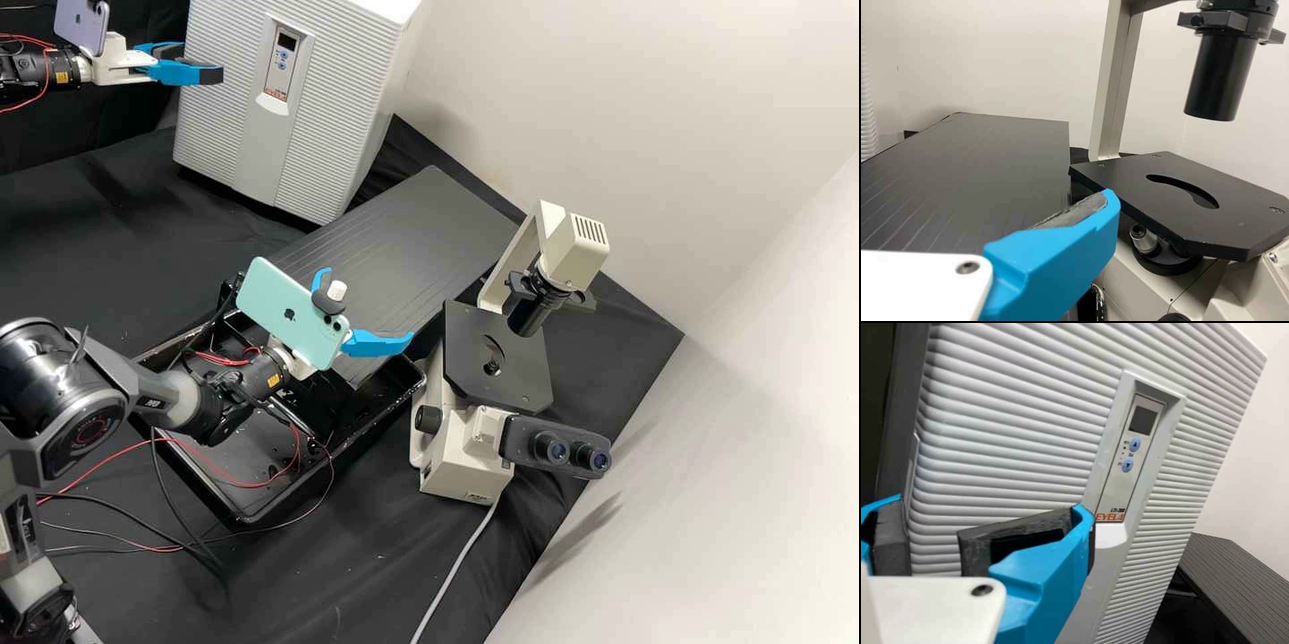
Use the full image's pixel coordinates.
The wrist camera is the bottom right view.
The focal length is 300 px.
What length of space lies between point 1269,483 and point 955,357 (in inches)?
36.33

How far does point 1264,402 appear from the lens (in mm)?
775

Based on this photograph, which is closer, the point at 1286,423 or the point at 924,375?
the point at 924,375

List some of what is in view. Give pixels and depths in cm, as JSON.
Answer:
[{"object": "ribbed door", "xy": [1015, 411], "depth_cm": 18.7}]

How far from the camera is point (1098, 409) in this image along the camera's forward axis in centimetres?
21.8

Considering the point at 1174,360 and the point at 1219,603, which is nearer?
the point at 1174,360

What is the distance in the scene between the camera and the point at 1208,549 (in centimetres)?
54.2

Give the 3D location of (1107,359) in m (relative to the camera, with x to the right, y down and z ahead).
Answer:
(0.025, -0.084, 0.206)

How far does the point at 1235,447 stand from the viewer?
79.3 cm

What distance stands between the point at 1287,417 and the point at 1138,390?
781mm

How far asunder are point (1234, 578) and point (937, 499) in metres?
0.449

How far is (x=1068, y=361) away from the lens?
192 mm

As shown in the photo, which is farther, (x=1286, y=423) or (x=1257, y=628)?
(x=1286, y=423)

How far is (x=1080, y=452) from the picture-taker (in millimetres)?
225

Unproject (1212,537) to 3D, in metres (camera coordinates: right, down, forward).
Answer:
(0.287, 0.114, 0.619)

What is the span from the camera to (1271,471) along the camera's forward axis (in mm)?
838

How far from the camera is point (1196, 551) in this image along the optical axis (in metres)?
0.520

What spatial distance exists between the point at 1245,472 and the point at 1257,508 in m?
0.121
